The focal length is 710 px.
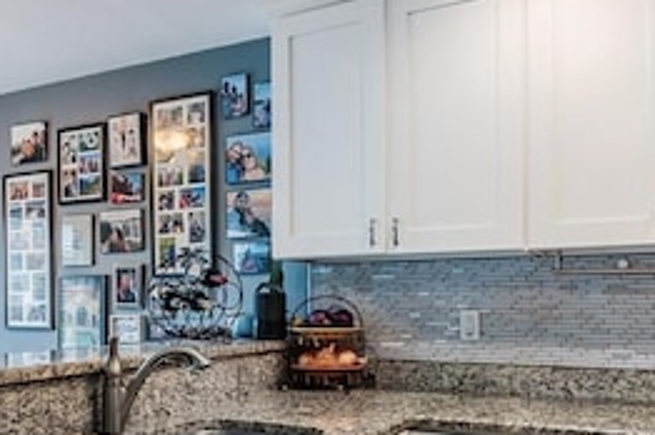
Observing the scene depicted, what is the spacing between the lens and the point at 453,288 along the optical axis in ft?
8.85

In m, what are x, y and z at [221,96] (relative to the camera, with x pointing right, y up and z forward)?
(-0.49, 0.53, 3.32)

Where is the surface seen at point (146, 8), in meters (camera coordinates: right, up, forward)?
(-0.73, 0.80, 2.92)

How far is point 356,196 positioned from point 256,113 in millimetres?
856

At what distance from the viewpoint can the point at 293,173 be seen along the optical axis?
2680 millimetres

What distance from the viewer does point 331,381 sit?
255cm

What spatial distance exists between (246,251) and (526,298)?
1213mm

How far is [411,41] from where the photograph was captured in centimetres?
255

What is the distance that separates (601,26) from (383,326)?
4.07 ft

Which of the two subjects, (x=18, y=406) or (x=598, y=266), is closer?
(x=18, y=406)

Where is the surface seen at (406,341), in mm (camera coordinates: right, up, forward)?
(297, -489, 2745)

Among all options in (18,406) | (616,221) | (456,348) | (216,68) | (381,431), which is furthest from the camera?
(216,68)

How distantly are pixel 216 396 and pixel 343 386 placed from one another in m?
0.56

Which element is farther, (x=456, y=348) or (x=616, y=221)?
(x=456, y=348)

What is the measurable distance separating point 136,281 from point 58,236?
1.89 feet

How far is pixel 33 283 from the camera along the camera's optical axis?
12.3 ft

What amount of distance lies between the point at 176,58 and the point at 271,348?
160cm

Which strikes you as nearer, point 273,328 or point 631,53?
point 631,53

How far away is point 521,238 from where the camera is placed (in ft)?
7.57

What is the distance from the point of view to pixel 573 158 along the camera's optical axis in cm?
229

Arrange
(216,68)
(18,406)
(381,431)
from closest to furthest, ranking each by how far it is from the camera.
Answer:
(18,406) → (381,431) → (216,68)

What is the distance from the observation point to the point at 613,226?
2219mm

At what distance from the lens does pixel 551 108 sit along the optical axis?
233cm
